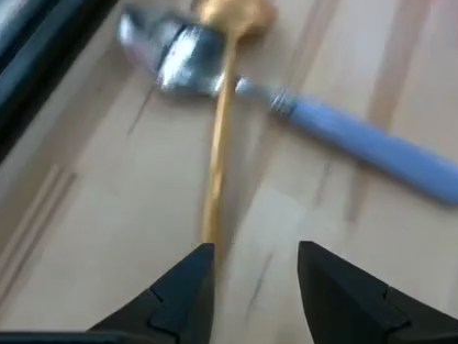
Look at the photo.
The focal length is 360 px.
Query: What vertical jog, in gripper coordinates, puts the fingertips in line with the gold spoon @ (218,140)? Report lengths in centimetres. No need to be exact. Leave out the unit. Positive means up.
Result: 3
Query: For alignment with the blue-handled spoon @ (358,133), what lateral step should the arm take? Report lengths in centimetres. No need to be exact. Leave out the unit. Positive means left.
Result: -4
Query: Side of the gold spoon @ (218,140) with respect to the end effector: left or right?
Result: left
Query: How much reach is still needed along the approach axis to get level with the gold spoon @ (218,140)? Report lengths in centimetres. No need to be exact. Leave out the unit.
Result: 4
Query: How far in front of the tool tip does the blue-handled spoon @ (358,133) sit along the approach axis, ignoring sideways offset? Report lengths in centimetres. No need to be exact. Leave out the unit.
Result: 5
